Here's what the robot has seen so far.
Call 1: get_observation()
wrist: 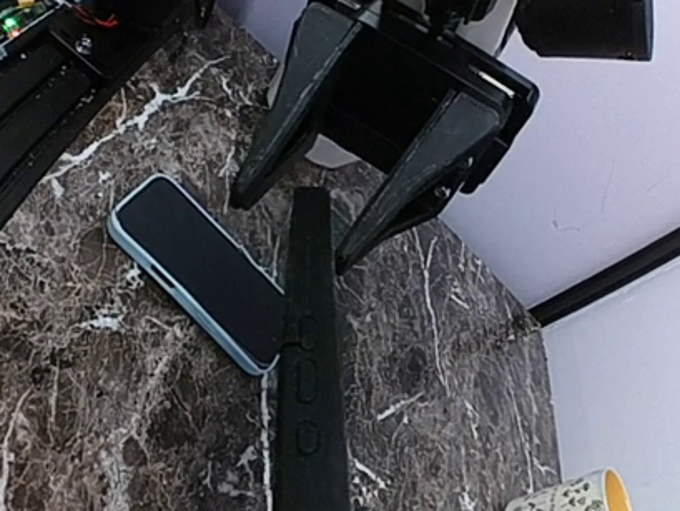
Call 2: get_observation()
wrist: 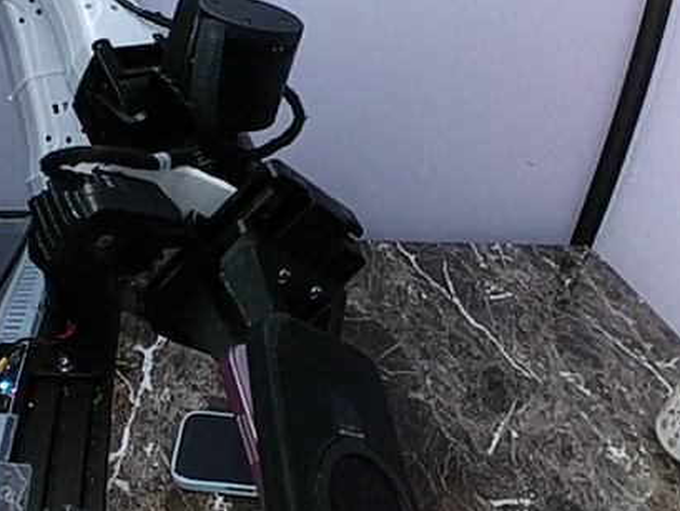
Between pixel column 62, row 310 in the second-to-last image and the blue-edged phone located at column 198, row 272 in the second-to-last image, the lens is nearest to pixel column 62, row 310 in the second-to-last image.
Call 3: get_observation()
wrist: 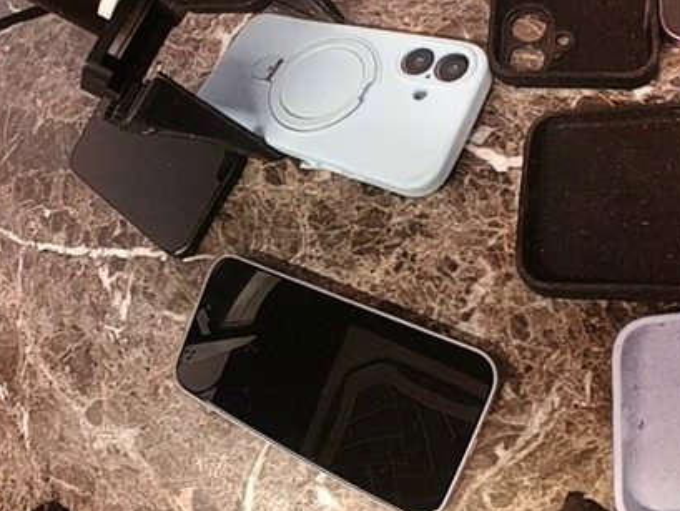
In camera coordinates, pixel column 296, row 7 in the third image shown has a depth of 273 millimetres.
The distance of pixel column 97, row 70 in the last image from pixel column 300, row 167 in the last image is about 109 millimetres.
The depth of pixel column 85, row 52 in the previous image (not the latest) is 322 millimetres.
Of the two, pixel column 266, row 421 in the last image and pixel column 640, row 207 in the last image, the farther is pixel column 266, row 421 in the last image.
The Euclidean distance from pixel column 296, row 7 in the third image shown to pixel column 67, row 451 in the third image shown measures 289 millimetres.
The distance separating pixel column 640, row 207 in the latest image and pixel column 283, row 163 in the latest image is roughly 170 millimetres.
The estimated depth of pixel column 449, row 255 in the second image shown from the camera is 768 millimetres.
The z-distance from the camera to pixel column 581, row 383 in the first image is 809 millimetres.
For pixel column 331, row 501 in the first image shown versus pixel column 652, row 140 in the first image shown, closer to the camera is pixel column 331, row 501 in the first image shown.
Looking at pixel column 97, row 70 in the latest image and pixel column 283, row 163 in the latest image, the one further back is pixel column 283, row 163 in the latest image.
